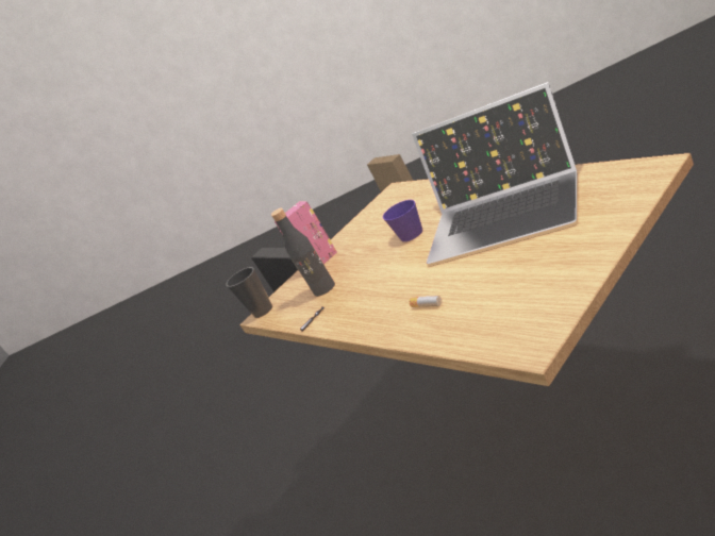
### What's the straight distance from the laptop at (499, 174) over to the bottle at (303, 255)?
around 0.50 m

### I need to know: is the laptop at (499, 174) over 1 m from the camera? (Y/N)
Y

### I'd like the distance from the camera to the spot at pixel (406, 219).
around 1.63 m

